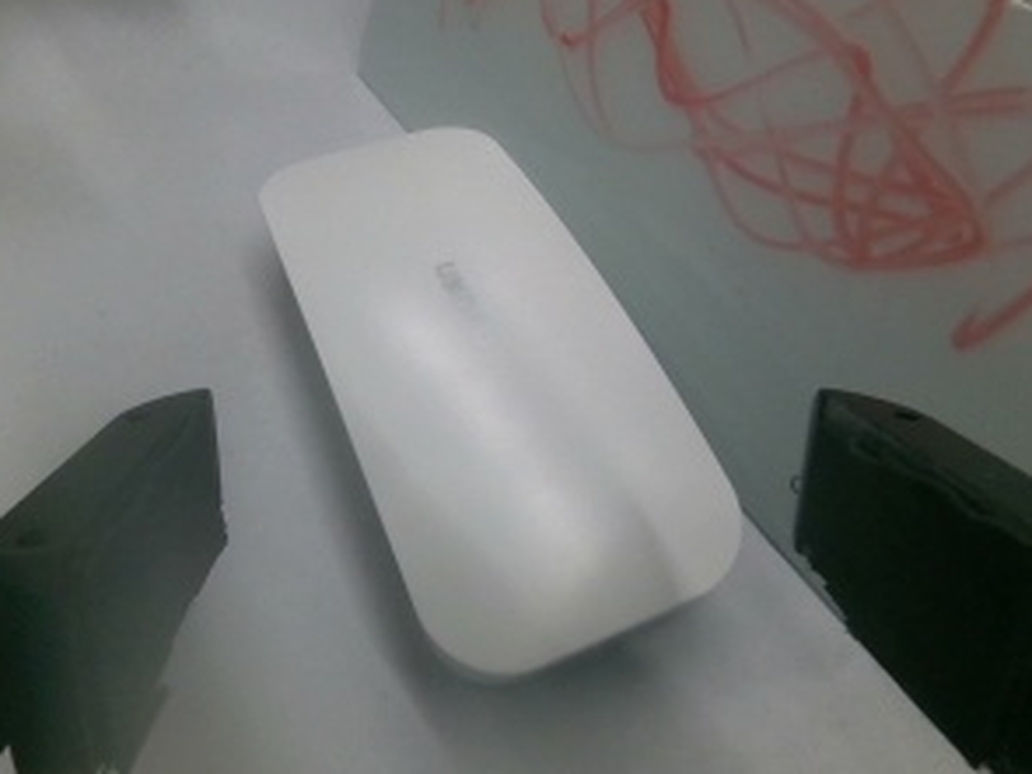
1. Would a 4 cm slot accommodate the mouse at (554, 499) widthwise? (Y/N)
N
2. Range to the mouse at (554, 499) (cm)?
~13.1 cm
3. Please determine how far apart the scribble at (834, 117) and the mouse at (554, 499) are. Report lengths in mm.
~81 mm
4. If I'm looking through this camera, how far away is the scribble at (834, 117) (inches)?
~5.1 in
